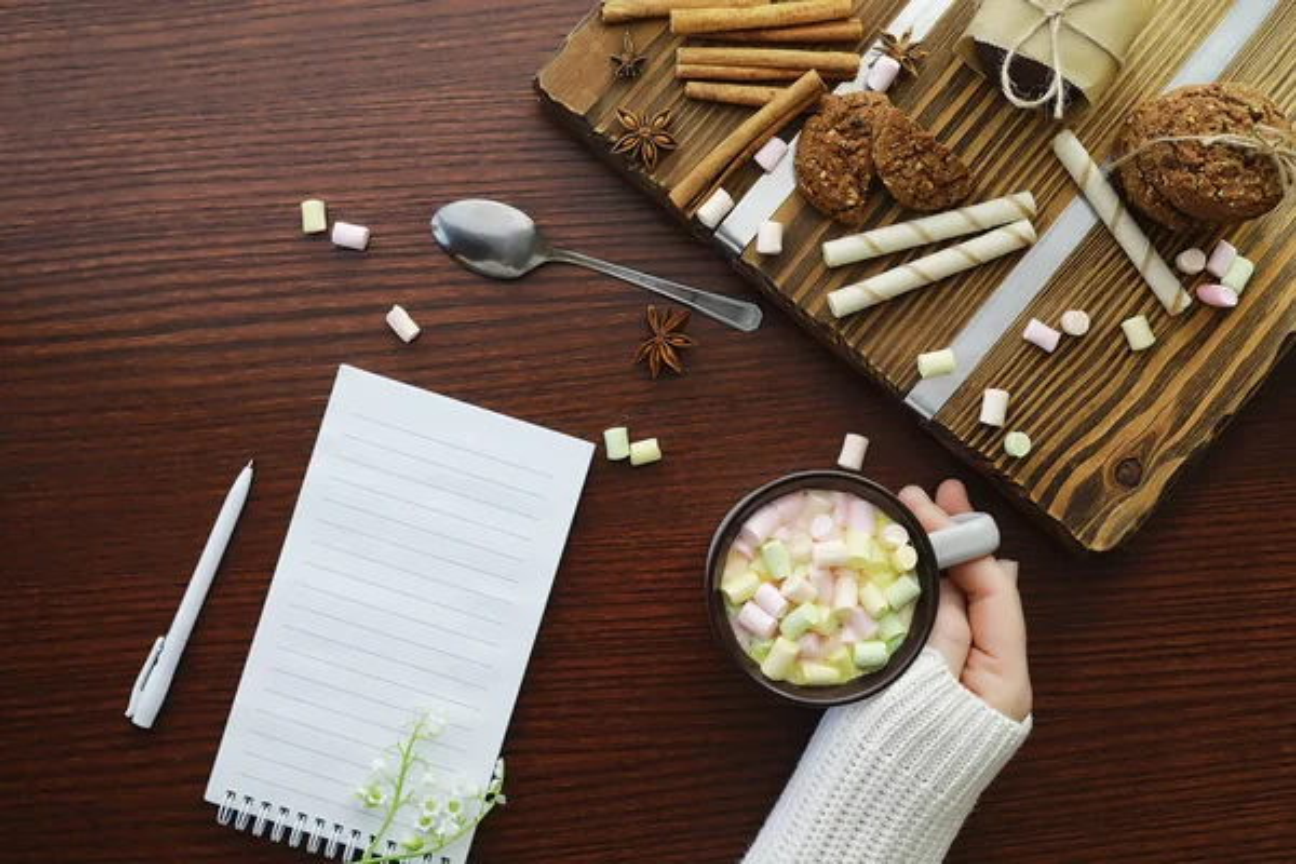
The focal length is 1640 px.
**Question:** What is the distance between the camera and the white wafer roll @ (927, 230) (millimeters)?
**Answer:** Approximately 751 millimetres.

**Question:** Please report the distance between the lens and the cinnamon stick @ (772, 59). [millimeters]
**Answer:** Approximately 755 millimetres.

**Question:** Work out how far the round cookie @ (1215, 165) is from the white pen @ (186, 612). [millimeters]
**Answer:** Approximately 504 millimetres.

**Question:** Please compute the straight-line distance between the white wafer roll @ (927, 230) and the spiral notebook @ (396, 608). [millimeters]
**Answer:** Approximately 304 millimetres.

**Question:** need distance point (1281, 262) to the cinnamon stick @ (772, 59)
[millimeters]
**Answer:** Approximately 254 millimetres.

